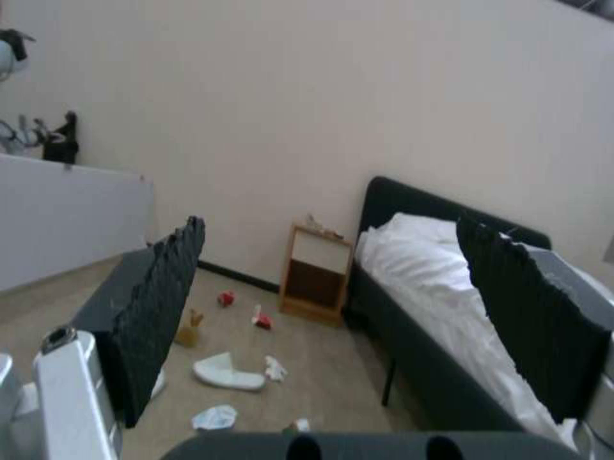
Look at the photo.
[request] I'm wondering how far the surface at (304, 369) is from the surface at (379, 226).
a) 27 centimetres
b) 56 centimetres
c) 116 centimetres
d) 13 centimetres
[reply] c
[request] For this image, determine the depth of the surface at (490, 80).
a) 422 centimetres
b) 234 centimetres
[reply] b
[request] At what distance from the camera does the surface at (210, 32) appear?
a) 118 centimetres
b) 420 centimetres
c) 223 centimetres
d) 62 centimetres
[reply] c
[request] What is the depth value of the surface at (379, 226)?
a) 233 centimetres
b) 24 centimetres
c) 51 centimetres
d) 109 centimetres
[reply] a
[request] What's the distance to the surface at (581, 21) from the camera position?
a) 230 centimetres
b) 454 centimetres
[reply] a
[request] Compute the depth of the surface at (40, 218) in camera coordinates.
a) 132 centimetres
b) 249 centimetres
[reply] a
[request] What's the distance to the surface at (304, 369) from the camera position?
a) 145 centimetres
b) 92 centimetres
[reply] a
